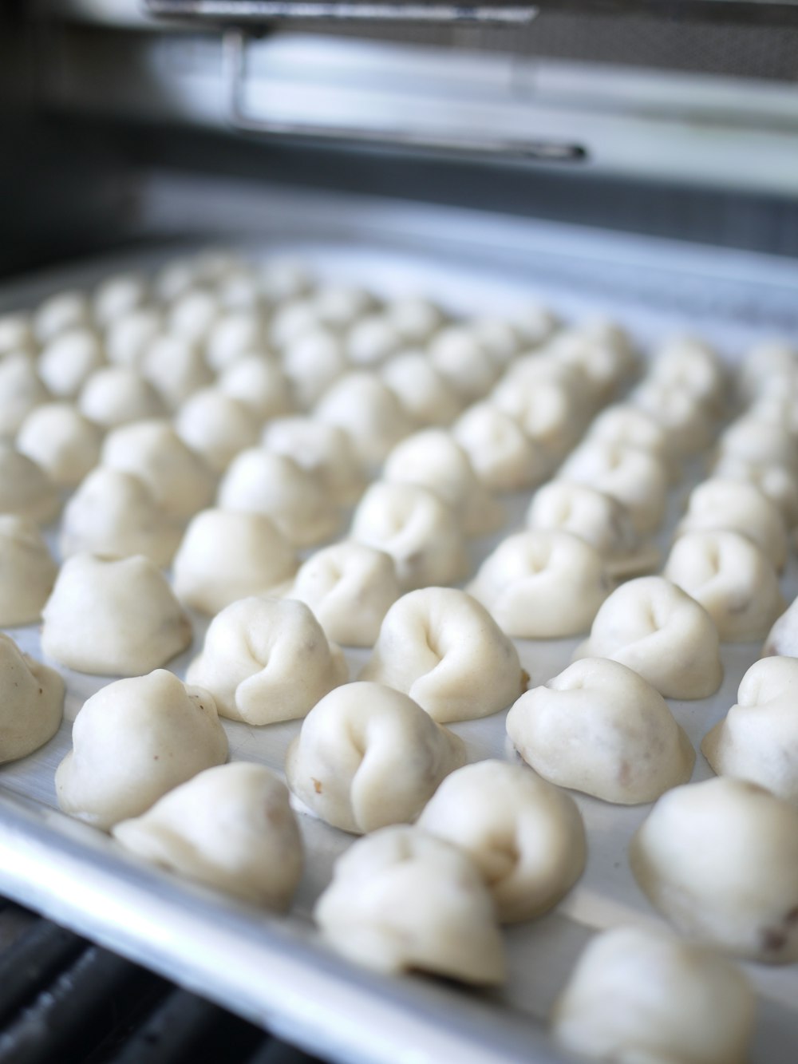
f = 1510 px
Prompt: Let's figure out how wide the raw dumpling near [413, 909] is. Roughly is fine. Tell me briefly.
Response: The raw dumpling near [413, 909] is roughly 31 millimetres across.

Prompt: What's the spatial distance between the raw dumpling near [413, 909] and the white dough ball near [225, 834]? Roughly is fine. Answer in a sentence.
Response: The estimated distance from the white dough ball near [225, 834] to the raw dumpling near [413, 909] is 39 millimetres.

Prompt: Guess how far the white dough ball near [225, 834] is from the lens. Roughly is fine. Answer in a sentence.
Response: From the lens, the white dough ball near [225, 834] is about 270 millimetres away.

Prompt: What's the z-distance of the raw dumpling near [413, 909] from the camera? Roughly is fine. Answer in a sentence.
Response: The camera is separated from the raw dumpling near [413, 909] by 253 millimetres.

